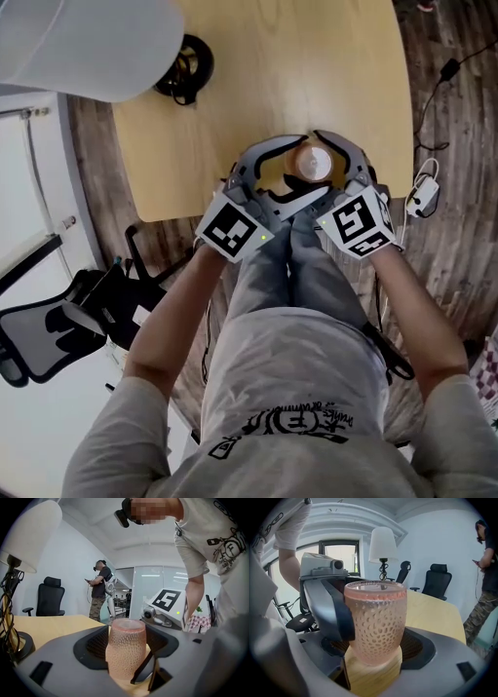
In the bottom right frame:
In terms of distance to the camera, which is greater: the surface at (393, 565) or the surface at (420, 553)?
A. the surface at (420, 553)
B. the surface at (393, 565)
B

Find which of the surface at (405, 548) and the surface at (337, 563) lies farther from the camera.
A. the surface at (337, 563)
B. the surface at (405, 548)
B

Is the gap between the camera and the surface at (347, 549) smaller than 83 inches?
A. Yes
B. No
A

